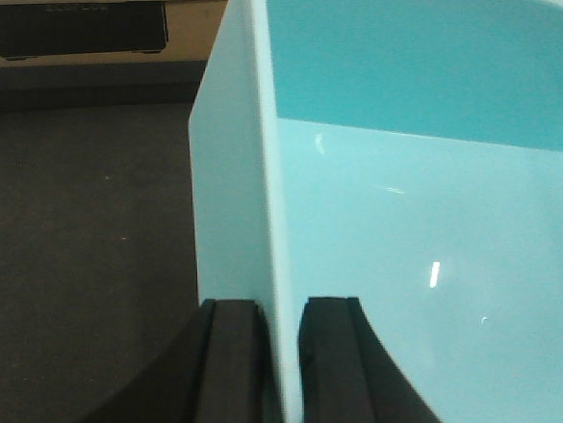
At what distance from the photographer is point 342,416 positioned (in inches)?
2.72

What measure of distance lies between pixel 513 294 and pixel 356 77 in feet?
0.45

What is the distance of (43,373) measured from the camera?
470 millimetres

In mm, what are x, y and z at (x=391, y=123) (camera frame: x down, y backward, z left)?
(-45, -246, -57)

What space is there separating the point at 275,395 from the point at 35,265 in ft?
1.81

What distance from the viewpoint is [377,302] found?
0.718 feet

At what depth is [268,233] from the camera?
0.11 metres

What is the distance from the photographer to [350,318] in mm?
92

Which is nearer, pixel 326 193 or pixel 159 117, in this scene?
pixel 326 193

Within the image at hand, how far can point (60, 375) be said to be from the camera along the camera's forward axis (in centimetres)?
47.0

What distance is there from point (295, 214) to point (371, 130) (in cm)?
6.6

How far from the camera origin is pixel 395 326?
0.719 feet

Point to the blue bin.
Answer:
(437, 273)

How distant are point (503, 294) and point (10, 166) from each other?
667 mm

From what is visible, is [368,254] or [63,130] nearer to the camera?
[368,254]

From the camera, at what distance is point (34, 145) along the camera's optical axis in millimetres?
715

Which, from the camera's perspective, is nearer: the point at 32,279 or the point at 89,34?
the point at 32,279

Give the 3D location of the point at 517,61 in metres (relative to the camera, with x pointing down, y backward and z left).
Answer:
(-0.071, -0.227, -0.112)
